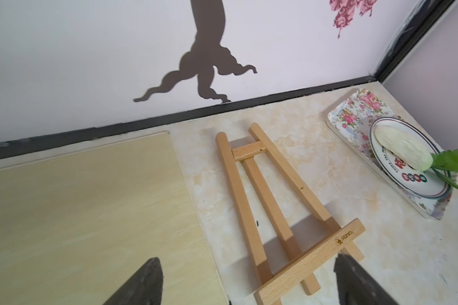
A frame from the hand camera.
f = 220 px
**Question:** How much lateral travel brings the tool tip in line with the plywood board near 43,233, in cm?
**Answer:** 25.4 centimeters left

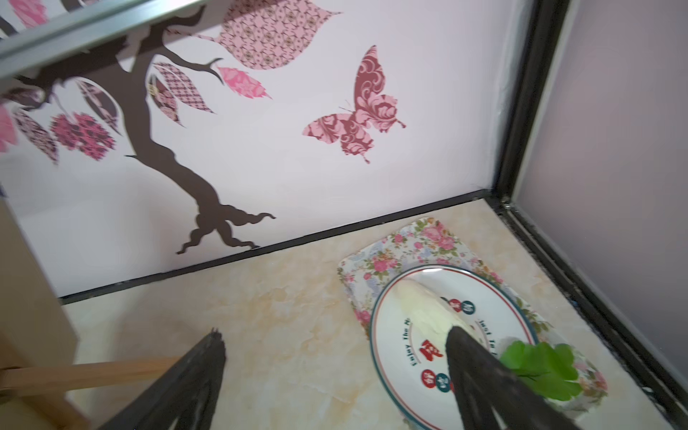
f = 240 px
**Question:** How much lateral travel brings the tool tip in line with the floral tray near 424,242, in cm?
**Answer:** 16.3 centimeters right

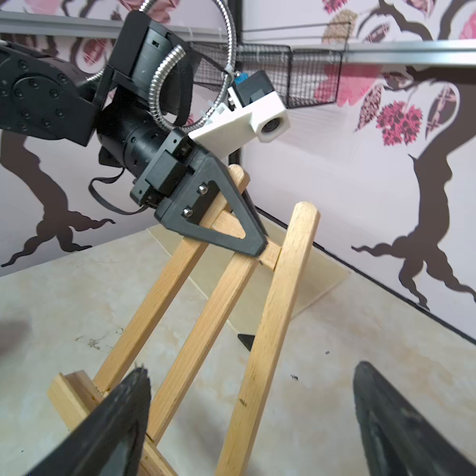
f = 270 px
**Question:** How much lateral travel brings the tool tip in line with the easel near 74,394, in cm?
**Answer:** 15.0 centimeters left

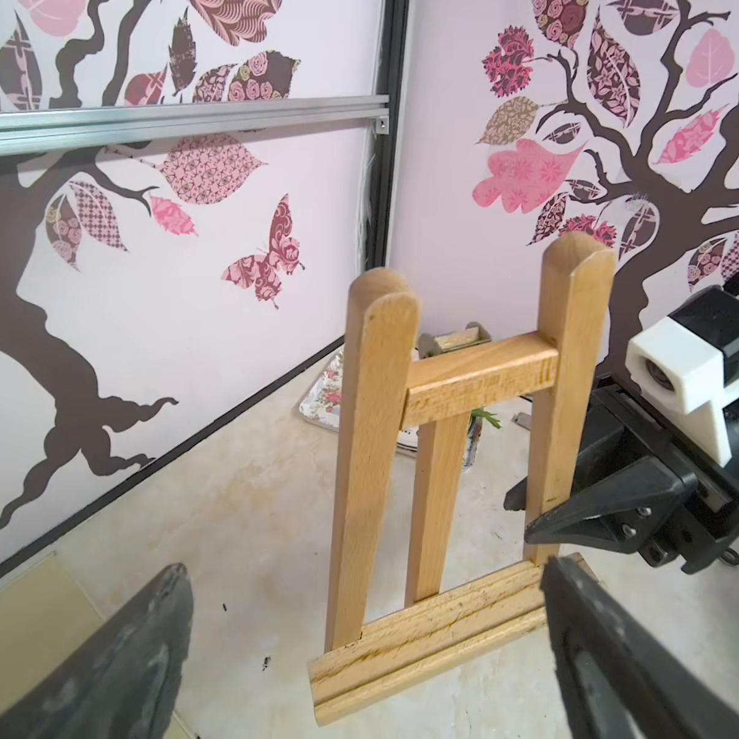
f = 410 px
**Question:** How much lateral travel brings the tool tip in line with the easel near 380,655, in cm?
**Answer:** 1.0 centimeters right

